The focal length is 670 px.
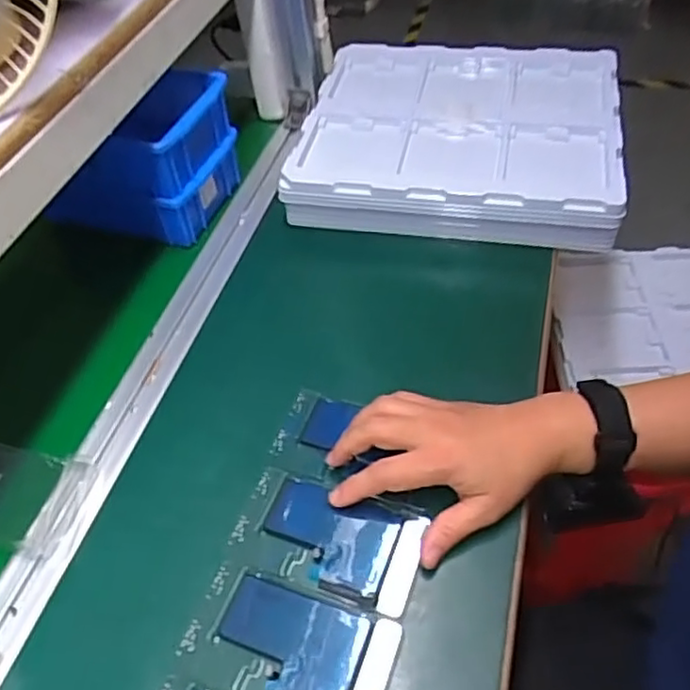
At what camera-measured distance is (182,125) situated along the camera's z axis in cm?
61.2

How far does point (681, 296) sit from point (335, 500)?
62.1 centimetres

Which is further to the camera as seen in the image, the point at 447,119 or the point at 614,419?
the point at 447,119

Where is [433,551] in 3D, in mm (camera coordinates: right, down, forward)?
(58, 135, 435)

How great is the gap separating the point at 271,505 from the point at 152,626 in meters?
0.107

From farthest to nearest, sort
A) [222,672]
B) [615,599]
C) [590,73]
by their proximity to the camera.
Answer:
[590,73] > [615,599] > [222,672]

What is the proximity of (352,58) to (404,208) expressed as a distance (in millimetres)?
269

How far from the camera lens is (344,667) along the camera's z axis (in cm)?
39.8

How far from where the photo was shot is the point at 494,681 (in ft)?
1.288

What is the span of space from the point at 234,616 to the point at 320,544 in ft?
0.234

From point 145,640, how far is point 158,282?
0.405 metres

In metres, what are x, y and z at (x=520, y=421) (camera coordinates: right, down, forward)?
(0.120, 0.052, 0.454)

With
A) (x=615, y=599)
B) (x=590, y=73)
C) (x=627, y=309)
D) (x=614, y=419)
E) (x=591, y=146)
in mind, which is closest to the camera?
(x=614, y=419)

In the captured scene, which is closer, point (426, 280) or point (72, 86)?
point (72, 86)

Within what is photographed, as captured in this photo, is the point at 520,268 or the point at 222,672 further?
the point at 520,268

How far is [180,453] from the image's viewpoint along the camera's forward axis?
518mm

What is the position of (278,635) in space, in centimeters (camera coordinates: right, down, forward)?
(-4.1, 18.2, 41.6)

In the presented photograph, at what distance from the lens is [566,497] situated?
0.467 meters

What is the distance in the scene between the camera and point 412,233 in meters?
0.665

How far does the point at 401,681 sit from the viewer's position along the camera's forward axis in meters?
0.392

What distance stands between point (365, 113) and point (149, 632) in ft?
1.774

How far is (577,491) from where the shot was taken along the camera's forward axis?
454 mm

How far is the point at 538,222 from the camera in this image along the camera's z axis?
0.610 metres
